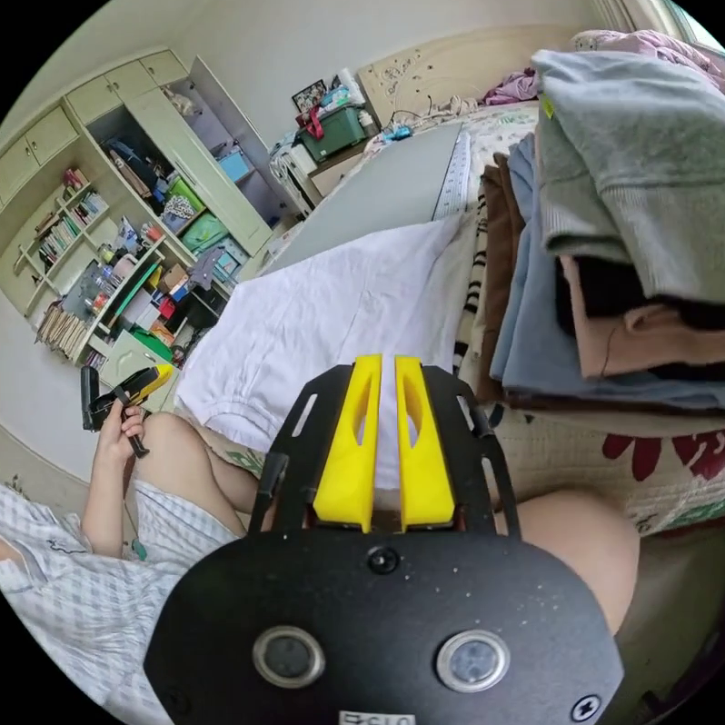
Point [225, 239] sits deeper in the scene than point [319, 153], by 0.6m.
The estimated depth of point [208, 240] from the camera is 2.9m.
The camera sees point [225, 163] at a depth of 2.8m.
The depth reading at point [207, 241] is 2.9m.
